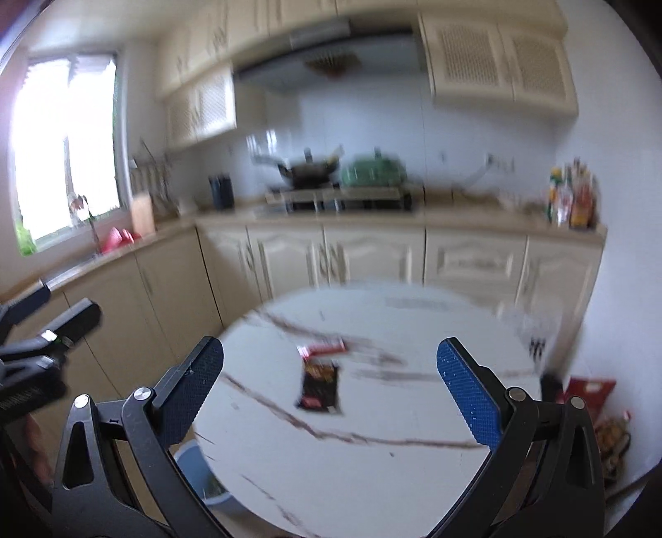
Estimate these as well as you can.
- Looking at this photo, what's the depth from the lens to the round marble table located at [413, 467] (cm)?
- 20 cm
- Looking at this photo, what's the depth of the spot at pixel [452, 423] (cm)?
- 25 cm
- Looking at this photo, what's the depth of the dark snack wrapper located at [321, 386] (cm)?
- 34 cm
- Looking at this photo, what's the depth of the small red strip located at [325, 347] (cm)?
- 42 cm
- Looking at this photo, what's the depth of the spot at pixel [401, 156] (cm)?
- 128 cm
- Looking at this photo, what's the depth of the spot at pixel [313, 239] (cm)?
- 105 cm
